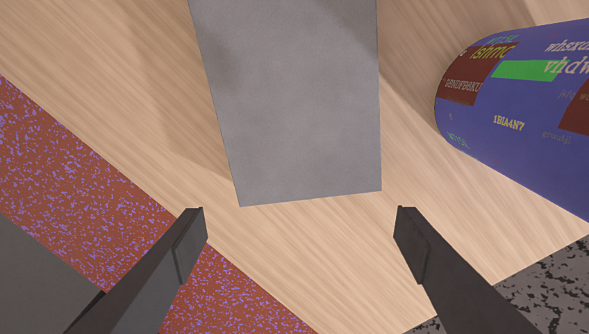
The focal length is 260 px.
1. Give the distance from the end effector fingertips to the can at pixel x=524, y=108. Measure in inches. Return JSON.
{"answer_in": 3.9}
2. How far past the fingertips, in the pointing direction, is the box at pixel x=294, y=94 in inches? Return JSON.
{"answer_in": 1.8}
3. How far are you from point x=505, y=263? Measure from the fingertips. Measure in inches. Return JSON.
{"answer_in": 7.8}
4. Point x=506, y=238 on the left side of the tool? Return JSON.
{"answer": false}
